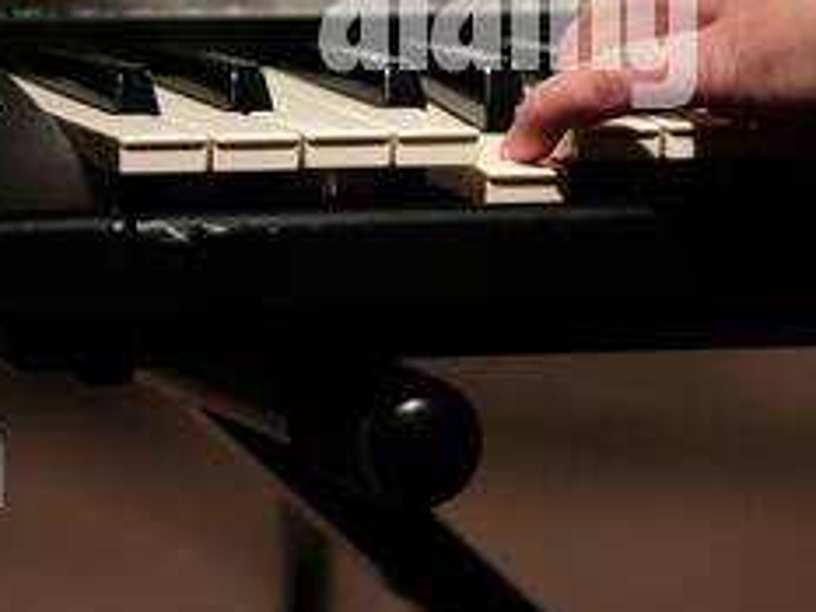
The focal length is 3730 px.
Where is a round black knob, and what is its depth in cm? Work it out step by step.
Location: (390, 438)
Edges: (292, 424), (481, 449)
Span in the image = √((481 − 292)² + (449 − 424)²) = 191 px
True span ≈ 4.7 cm
Distance from the camera = focal length × true span / span in the image = 3730 × 4.7 / 191 = 91.8 cm
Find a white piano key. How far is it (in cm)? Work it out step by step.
Location: (124, 138)
Edges: (19, 82), (208, 166)
Span in the image = √((208 − 19)² + (166 − 82)²) = 207 px
True span ≈ 4.9 cm
Distance from the camera = focal length × true span / span in the image = 3730 × 4.9 / 207 = 88.3 cm
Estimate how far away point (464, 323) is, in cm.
91.9
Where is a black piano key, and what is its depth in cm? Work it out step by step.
Location: (362, 78)
Edges: (278, 57), (422, 92)
Span in the image = √((422 − 278)² + (92 − 57)²) = 148 px
True span ≈ 3.8 cm
Distance from the camera = focal length × true span / span in the image = 3730 × 3.8 / 148 = 95.8 cm
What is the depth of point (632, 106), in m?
0.928
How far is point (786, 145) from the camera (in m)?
0.953
